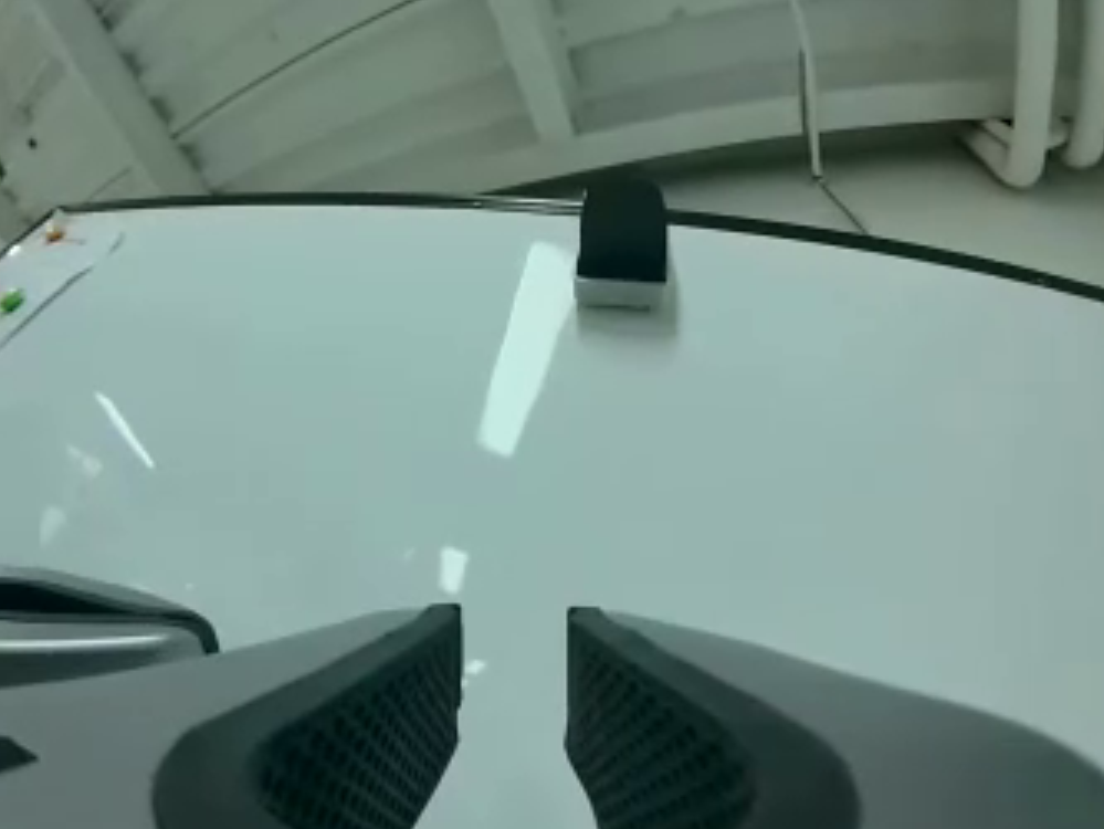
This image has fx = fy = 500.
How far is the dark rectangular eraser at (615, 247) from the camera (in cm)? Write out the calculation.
True size ≈ 4.9 cm
Edges: (581, 247), (668, 247)
Apparent size = 668 - 581 = 87 px
Depth = focal length * true size / apparent size = 500 * 4.9 / 87 = 28.2 cm
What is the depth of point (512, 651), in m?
0.181
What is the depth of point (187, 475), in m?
0.242
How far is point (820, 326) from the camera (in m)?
0.284
